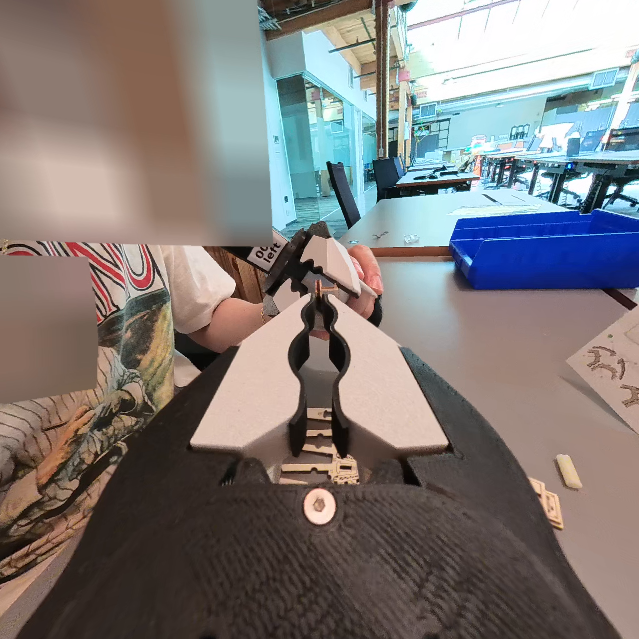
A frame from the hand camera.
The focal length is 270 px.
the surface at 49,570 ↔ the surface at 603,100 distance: 304 in
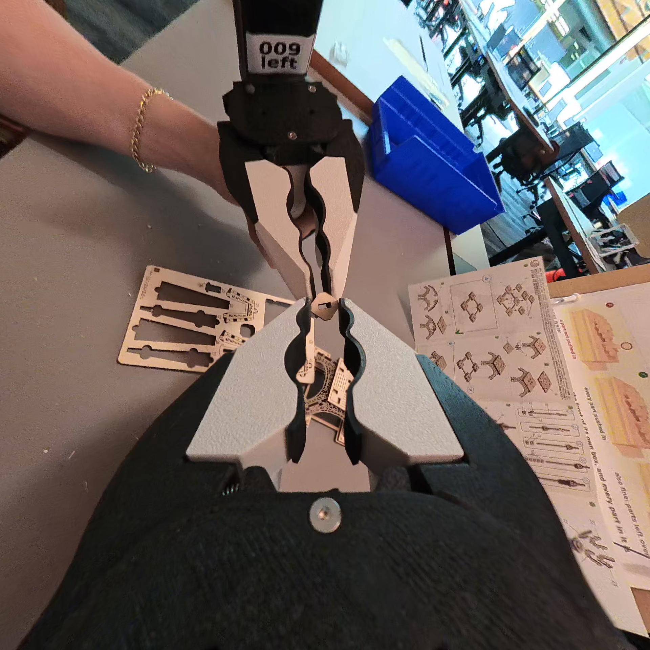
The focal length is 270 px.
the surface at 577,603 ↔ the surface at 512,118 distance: 266 in
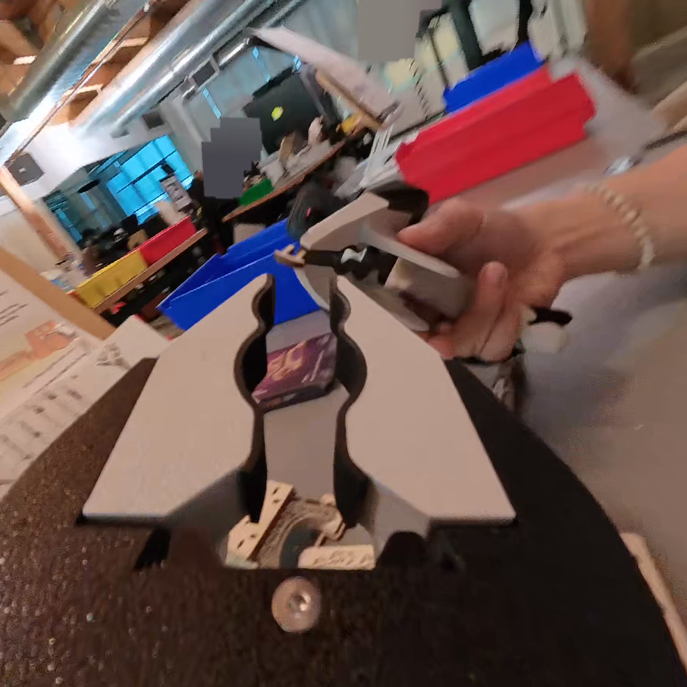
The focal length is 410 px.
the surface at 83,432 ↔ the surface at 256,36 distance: 50 in
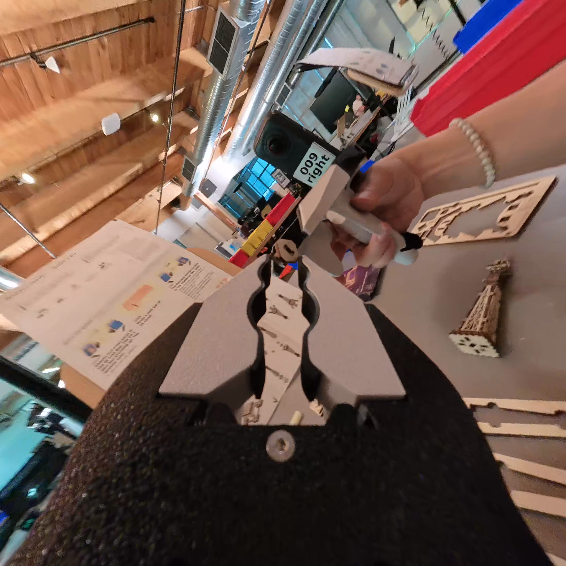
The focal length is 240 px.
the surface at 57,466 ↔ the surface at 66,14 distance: 140 in
